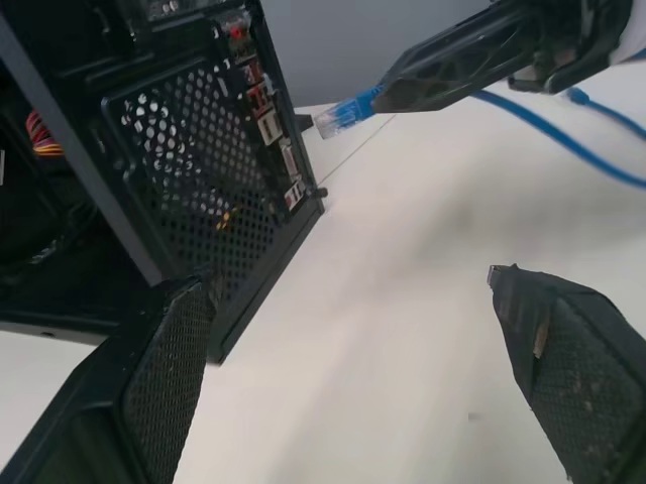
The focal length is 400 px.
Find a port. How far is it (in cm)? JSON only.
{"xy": [267, 123], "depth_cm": 29.8}
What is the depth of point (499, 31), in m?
0.16
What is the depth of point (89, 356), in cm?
6.5
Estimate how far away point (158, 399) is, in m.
0.07
